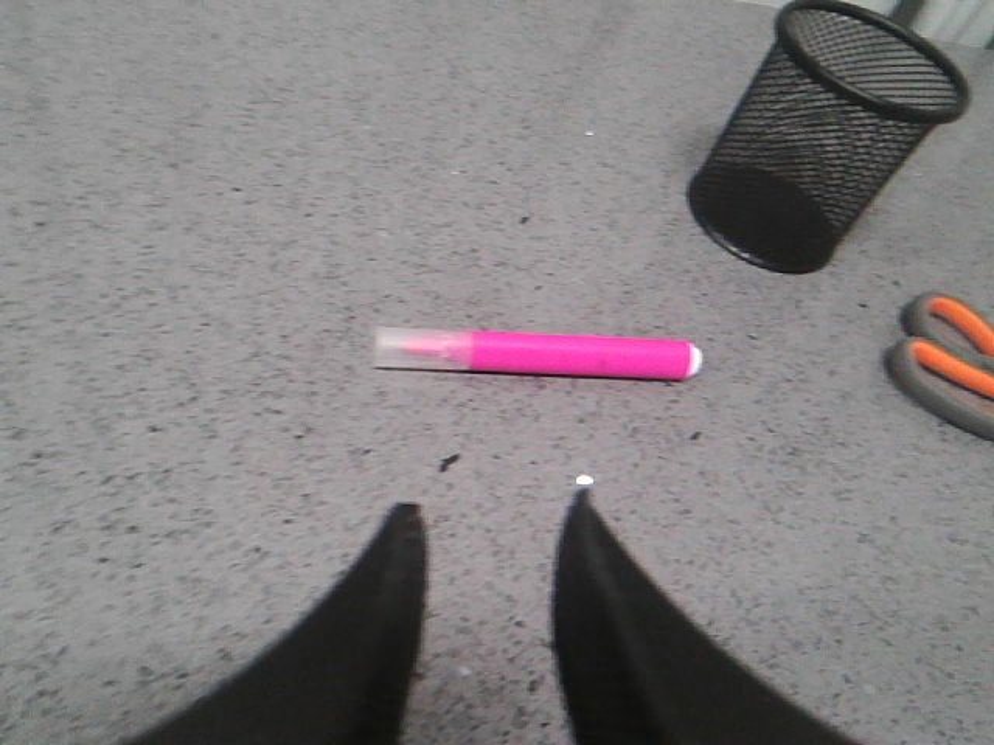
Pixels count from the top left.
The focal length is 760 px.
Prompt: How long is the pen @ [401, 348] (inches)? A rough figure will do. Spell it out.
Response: five inches

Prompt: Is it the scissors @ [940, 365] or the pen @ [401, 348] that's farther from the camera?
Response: the scissors

